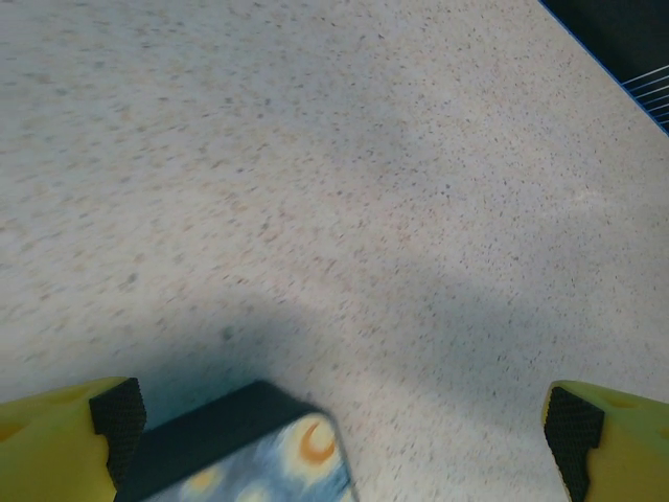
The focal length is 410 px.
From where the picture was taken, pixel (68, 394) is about 8.1 centimetres away.
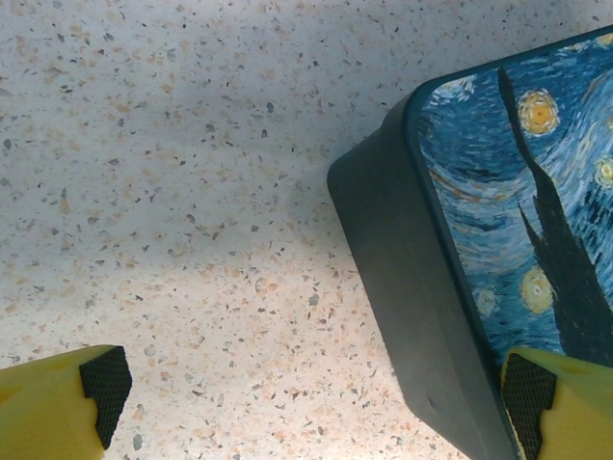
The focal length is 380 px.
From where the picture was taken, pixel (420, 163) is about 9.2 centimetres away.
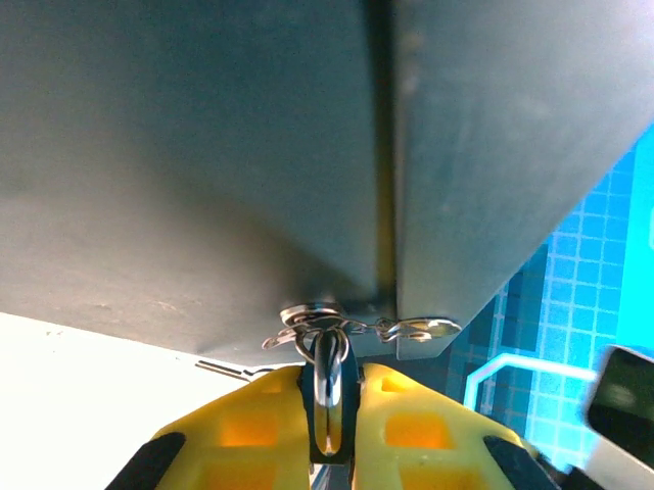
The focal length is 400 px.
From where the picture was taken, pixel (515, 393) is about 63.1 centimetres away.
